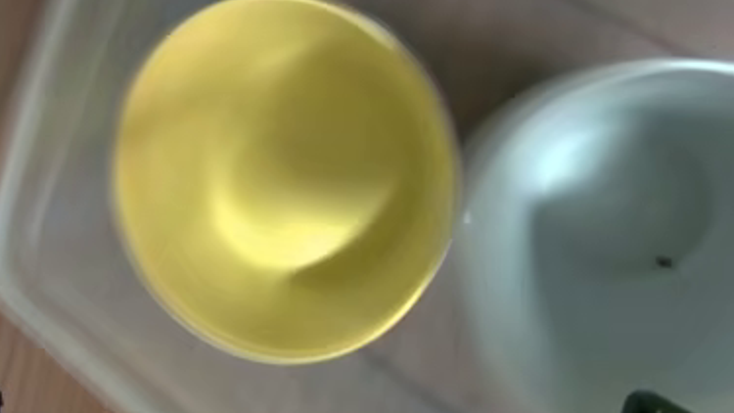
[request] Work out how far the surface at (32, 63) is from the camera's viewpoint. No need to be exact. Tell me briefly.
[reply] It's about 30 cm away.
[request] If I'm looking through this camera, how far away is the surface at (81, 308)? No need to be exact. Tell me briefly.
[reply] Approximately 32 cm.
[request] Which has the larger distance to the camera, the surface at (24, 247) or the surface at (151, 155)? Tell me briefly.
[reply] That would be the surface at (24, 247).
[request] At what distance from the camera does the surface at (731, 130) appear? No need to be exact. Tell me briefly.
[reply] Around 22 cm.
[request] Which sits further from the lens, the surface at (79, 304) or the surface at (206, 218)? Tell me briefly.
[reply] That would be the surface at (79, 304).
